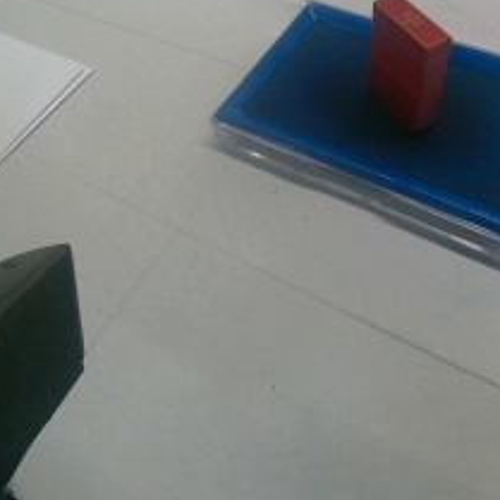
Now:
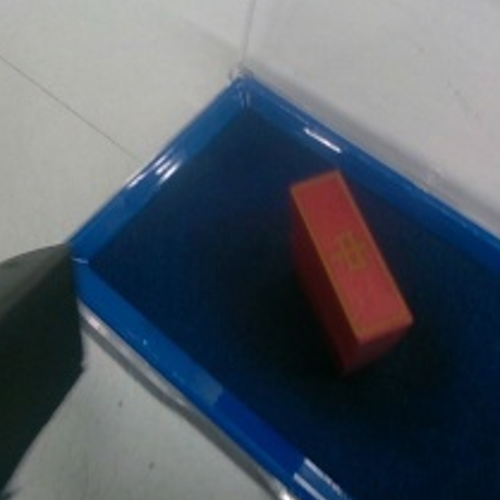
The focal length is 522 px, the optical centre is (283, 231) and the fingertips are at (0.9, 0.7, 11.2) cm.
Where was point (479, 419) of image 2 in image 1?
out of view
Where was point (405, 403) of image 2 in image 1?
[455, 141]
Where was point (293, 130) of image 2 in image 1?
[347, 26]
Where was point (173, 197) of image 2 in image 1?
[284, 69]
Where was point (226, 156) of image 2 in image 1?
[310, 45]
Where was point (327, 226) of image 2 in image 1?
[397, 10]
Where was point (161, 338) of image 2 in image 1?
[303, 137]
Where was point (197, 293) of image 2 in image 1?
[316, 112]
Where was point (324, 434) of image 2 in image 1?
[412, 161]
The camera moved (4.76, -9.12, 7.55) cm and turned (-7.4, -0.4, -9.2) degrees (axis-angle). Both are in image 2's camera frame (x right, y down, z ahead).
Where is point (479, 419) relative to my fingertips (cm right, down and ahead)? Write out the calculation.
In image 1: out of view, so can't triangulate
Estimated depth ≈ 12.1 cm
Right of the camera = (x − centre x) × depth ÷ focal length = (479 − 283) × 12.1 ÷ 522 = 4.5 cm
Down from the camera = (y − centre y) × depth ÷ focal length = (419 − 231) × 12.1 ÷ 522 = 4.4 cm
Offset = (right, down, depth) − fingertips = (4.5, 4.4, 12.1) − (0.9, 0.7, 11.2) = (3.6, 3.7, 0.9) cm
Would the fingertips close on that exact spot? no
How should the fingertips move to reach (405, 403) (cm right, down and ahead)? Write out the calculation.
In image 1: (455, 141)
Lens distortion: small
Corrected for the turn = (455, 141) rotated by (7.4, 0.4, 9.2) degrees = (482, 100)
Shift in y = 100 − 403 = -303 px
Pixels from centre = 100 − 231 = -131 px
Depth = (focal length × move down − pixels from centre × move ahead) ÷ shift = (522 × (-9.12) − (-131) × 7.55) ÷ (-303) = (-4760.64 − (-989.05)) ÷ (-303) = -3771.59 ÷ (-303) = 12.4 cm
Right of the camera = (x − centre x) × depth ÷ focal length = (405 − 283) × 12.4 ÷ 522 = 2.9 cm
Down from the camera = (y − centre y) × depth ÷ focal length = (403 − 231) × 12.4 ÷ 522 = 4.1 cm
Offset = (right, down, depth) − fingertips = (2.9, 4.1, 12.4) − (0.9, 0.7, 11.2) = (2.0, 3.4, 1.2) cm
Would the fingertips close on that exact spot? no
